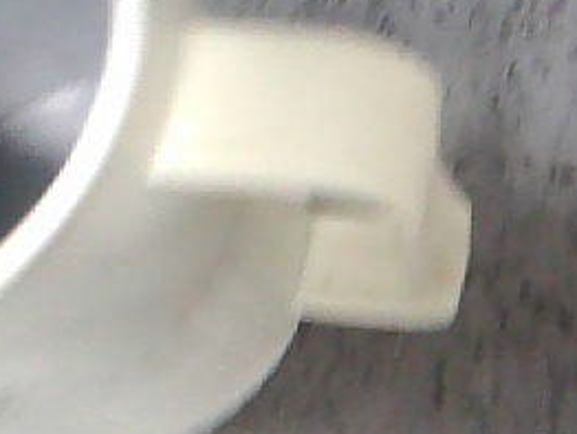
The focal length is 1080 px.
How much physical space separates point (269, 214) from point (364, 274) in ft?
0.084

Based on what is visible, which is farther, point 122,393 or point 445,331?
point 445,331

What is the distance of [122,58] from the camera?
0.111 m

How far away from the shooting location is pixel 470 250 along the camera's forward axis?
0.637ft

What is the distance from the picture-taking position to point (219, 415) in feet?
0.626

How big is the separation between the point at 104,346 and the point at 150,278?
0.038ft

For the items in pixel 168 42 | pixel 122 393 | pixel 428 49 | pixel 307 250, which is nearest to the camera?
pixel 168 42

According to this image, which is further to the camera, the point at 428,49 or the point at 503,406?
the point at 428,49

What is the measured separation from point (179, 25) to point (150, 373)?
0.058 m

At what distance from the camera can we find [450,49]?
8.16 inches

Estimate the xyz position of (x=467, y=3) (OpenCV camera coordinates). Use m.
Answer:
(0.035, -0.041, 0.209)

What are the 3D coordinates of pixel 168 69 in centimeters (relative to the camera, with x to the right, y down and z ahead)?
(-1.3, -1.6, 11.7)

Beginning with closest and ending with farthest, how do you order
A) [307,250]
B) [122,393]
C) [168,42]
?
[168,42] → [122,393] → [307,250]

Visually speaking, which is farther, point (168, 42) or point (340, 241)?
point (340, 241)

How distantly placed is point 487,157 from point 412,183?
8.5 centimetres

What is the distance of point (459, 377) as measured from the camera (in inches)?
7.40

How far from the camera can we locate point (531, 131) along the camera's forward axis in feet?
0.651

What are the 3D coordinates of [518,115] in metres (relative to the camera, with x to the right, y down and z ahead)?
(0.043, -0.019, 0.200)

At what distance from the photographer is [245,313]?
0.170 m

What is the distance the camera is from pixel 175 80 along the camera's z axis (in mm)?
118

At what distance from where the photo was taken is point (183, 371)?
166 mm
